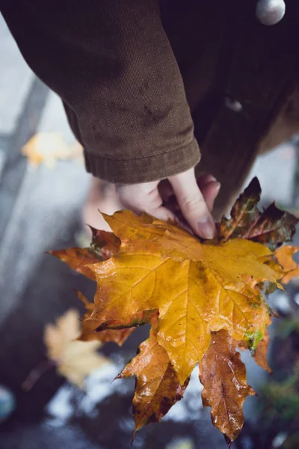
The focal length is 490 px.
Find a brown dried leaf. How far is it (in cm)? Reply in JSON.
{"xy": [225, 385], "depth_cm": 48.6}
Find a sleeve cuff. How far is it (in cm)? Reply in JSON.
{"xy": [144, 165], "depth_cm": 52.2}
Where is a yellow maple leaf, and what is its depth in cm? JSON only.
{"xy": [183, 287], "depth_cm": 47.3}
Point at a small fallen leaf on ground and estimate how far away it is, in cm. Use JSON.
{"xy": [72, 349], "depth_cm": 90.2}
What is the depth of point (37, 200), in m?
1.061
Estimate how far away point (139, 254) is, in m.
0.476
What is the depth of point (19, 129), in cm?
110.3
